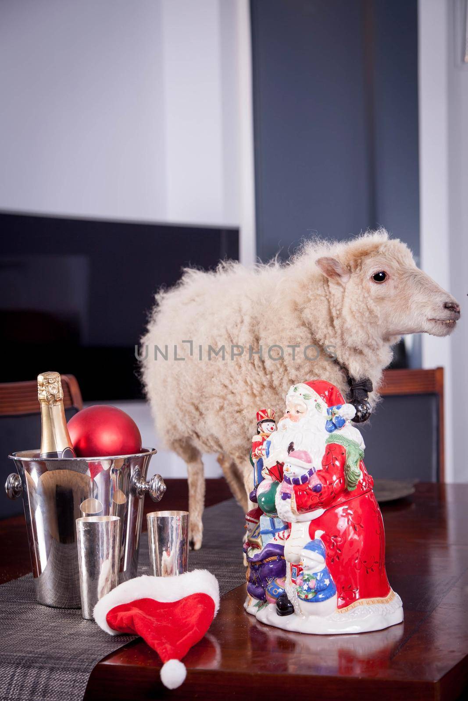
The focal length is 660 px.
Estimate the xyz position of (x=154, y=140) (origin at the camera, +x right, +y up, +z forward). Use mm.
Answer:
(-396, 1044, 3271)

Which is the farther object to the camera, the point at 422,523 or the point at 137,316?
the point at 137,316

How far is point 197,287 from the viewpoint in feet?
4.01

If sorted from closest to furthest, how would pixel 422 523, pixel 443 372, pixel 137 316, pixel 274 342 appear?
pixel 274 342 < pixel 422 523 < pixel 443 372 < pixel 137 316

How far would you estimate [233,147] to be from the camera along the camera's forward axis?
11.2 ft

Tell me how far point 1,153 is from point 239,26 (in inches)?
55.1

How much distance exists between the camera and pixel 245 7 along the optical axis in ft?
11.1

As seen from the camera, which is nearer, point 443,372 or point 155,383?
point 155,383

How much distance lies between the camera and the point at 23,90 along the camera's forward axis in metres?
2.98

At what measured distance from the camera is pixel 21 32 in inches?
117

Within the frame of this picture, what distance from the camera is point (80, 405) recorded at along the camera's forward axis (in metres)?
1.82

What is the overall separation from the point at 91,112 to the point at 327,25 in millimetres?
1288

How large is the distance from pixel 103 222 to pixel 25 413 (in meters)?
1.46

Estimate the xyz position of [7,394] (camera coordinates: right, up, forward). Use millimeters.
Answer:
(-568, -110, 1655)

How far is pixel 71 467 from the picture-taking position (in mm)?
799

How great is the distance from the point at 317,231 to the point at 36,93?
59.2 inches

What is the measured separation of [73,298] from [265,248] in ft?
3.56

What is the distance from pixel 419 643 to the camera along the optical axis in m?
0.63

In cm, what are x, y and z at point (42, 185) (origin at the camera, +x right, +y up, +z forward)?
(-88, 76, 304)

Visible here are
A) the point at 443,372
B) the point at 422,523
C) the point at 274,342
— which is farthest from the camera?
the point at 443,372

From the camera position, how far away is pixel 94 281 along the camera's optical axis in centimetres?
296

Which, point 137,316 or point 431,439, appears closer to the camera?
point 431,439

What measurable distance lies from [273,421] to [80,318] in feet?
7.52
